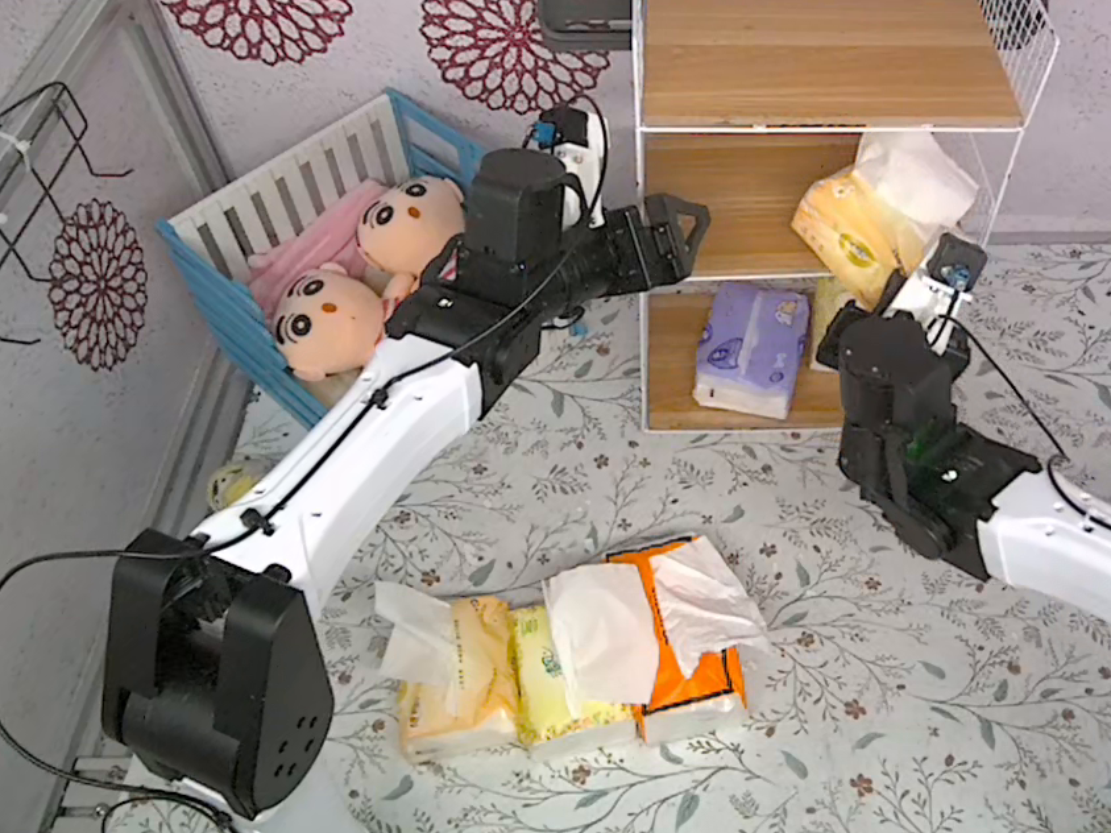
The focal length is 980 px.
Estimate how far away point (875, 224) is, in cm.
82.5
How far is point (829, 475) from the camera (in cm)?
102.9
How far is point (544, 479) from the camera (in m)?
1.02
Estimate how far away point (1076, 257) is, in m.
1.24
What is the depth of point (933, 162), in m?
0.83
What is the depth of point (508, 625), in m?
0.88
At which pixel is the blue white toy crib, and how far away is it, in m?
(220, 236), 1.006 m
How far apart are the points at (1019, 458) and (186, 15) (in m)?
0.94
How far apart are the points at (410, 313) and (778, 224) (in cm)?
39.6
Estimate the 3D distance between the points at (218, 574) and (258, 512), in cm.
3.4
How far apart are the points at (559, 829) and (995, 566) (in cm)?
44.6
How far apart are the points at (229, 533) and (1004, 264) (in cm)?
99.4
